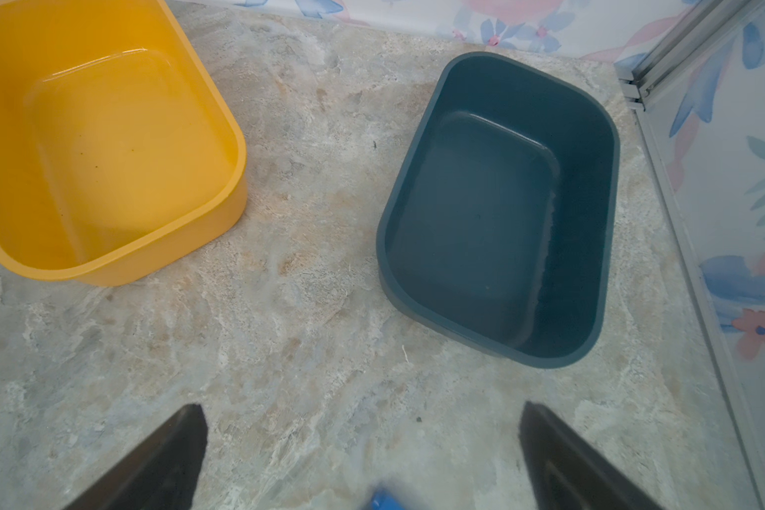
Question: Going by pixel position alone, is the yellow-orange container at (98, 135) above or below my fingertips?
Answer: The yellow-orange container at (98, 135) appears above the fingertips in the shot.

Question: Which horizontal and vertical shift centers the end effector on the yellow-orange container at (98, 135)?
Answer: Shift 0.237 meters to the left and 0.024 meters up.

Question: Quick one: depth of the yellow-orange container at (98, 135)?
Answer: The depth is 0.304 meters.

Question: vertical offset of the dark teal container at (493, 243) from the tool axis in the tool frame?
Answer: The up/down move of the end effector in its own frame that lines it up with the dark teal container at (493, 243) is 0.063 meters down.

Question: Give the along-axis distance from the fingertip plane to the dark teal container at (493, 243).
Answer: 0.212 meters from the fingertips.

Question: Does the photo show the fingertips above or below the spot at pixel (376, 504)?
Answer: The fingertips appear above the spot at pixel (376, 504) in the photo.

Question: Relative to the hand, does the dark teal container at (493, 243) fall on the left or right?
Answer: right

